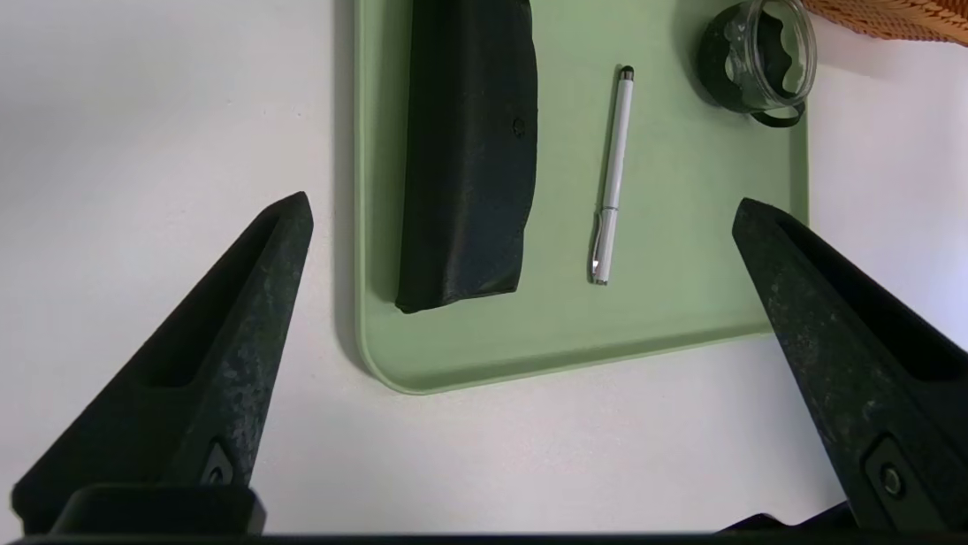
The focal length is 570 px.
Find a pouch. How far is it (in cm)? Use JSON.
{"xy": [469, 128], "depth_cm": 25.5}
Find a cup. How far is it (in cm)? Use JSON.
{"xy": [759, 54], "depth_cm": 39.1}
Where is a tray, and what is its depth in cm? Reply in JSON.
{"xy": [575, 333], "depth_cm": 33.8}
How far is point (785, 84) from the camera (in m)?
0.39
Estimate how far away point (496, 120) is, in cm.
26.6
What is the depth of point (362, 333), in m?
0.26
